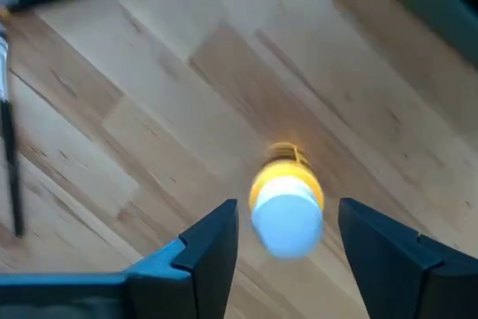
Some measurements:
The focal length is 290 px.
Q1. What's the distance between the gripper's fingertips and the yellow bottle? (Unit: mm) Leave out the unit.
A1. 8

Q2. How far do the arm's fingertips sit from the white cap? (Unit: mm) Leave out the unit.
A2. 6

